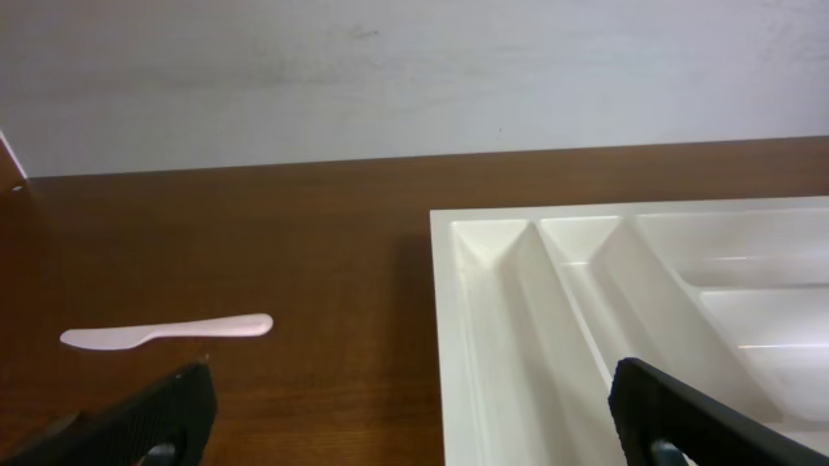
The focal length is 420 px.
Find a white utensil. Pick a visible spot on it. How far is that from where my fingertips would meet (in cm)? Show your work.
Where the fingertips would meet: at (412, 382), depth ≈ 9.5 cm
White utensil: at (242, 325), depth ≈ 34.0 cm
Ahead = object depth - fingertip depth = 34.0 - 9.5 = 24.5 cm
Right of the fingertips ≈ -14.0 cm
Down from the fingertips ≈ 4.0 cm
Distance = √(ahead² + right² + down²) = √(24.5² + (-14.0)² + 4.0²) = 28.5 cm
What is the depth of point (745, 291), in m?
0.284
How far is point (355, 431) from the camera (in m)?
0.264
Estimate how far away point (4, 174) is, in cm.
57.6
